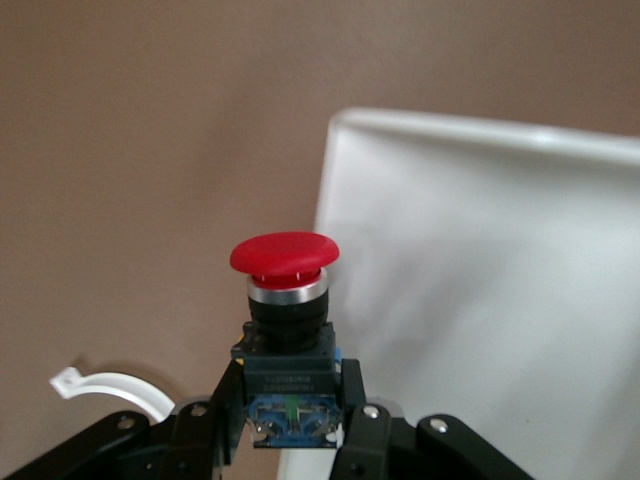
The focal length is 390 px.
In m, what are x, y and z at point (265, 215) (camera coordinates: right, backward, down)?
(-0.051, -0.348, -0.023)

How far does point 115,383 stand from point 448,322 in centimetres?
34.7

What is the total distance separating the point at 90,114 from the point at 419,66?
28.6 cm

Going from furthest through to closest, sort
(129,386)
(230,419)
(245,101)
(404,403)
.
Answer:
(129,386)
(245,101)
(404,403)
(230,419)

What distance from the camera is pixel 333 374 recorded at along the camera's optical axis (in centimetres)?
13.8

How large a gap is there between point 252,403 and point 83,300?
333mm

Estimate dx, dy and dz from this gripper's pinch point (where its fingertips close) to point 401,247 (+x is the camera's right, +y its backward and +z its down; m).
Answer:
(0.065, -0.103, -0.056)

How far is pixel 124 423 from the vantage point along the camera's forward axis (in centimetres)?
10.8

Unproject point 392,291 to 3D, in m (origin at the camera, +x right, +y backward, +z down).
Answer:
(0.049, -0.272, 0.035)

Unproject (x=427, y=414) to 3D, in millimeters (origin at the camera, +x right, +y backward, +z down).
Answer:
(76, -279, 125)

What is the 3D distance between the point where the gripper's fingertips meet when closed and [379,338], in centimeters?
12.8

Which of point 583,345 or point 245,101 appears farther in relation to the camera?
point 245,101

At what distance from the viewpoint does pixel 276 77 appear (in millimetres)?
317

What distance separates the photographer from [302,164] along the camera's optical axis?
0.333m

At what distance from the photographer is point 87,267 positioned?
0.382 m

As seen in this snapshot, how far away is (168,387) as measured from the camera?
408 mm

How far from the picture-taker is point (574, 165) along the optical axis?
0.236 m

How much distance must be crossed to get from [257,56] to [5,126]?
246 millimetres

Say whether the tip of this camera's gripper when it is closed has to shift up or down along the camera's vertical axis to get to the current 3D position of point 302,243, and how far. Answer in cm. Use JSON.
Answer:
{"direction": "up", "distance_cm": 5.9}

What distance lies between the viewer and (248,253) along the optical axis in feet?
0.437

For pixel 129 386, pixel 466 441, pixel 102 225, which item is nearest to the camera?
pixel 466 441

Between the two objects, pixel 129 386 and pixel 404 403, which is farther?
pixel 129 386

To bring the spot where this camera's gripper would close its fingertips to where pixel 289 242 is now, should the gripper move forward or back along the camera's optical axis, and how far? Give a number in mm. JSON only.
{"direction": "back", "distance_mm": 19}

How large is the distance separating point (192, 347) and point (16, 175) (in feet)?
0.773

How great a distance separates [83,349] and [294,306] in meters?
0.379

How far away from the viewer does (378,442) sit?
102mm

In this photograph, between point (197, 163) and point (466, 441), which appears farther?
point (197, 163)
